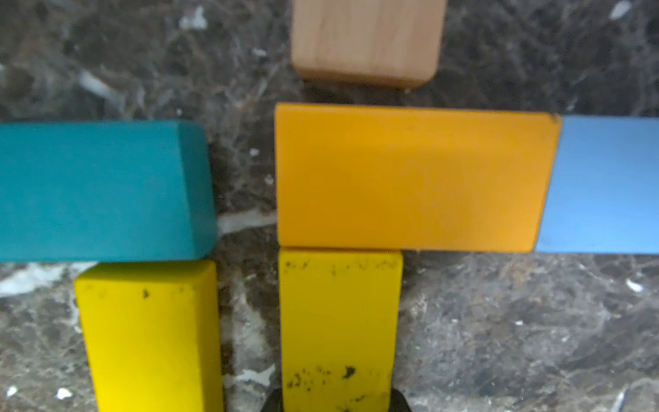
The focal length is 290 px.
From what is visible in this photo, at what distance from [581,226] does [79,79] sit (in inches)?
4.88

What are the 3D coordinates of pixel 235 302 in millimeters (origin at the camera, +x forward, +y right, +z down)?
(86, -28, 27)

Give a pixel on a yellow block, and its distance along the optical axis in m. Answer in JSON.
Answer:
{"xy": [339, 325], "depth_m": 0.070}

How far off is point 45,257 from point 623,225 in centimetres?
13.5

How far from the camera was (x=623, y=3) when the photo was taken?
0.236 feet

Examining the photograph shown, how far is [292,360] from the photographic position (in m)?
0.07

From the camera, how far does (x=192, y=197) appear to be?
0.221 ft

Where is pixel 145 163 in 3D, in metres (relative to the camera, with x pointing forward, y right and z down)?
(0.064, -0.039, -0.008)

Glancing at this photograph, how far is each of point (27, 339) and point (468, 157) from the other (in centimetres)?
13.4

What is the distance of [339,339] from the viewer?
7.0cm

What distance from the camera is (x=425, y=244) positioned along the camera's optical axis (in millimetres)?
66

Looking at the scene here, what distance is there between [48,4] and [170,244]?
0.192ft

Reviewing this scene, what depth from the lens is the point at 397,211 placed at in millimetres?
65

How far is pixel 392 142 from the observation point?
2.44 inches

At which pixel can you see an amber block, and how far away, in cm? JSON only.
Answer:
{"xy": [412, 176], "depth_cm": 6.3}

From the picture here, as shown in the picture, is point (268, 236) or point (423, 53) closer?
point (423, 53)

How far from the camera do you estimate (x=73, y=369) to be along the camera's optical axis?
91 mm

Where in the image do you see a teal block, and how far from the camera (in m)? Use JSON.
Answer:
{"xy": [54, 190], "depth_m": 0.065}
